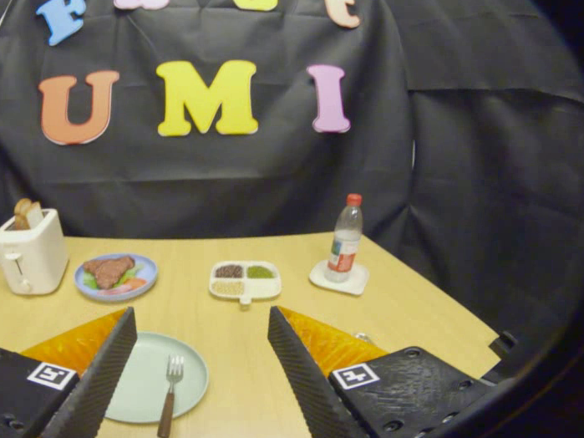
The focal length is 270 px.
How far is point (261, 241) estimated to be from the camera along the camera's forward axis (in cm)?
80.5

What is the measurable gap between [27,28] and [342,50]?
1.292 meters

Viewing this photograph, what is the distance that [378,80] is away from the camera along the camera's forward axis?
37.28 inches

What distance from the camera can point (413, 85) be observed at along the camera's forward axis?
0.934 m

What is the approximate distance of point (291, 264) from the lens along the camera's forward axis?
68.7 centimetres

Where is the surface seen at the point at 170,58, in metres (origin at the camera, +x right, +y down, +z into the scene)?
(-0.372, -0.624, 0.686)

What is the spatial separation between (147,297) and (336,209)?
0.821 m

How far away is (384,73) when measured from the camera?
93.5cm

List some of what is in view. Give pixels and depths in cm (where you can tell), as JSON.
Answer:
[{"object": "divided white dish", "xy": [245, 280], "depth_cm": 57.8}, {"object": "white toaster", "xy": [30, 251], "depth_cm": 31.1}, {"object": "white coaster", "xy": [339, 277], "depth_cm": 60.7}, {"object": "wooden table", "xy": [413, 303], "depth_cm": 52.7}, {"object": "pale green plate", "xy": [141, 395]}, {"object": "water bottle", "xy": [344, 238]}]

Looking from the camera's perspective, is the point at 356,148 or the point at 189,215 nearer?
the point at 189,215

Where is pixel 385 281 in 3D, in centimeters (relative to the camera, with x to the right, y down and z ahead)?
(24.0, 17.5, 62.0)

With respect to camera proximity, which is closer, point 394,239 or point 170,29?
point 170,29

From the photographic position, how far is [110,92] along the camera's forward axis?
0.641 metres

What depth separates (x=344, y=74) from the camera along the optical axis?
91.7cm

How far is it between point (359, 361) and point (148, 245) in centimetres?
75.1

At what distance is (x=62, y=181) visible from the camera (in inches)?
25.97

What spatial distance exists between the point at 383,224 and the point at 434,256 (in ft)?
0.980

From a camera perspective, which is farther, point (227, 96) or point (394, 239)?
point (394, 239)
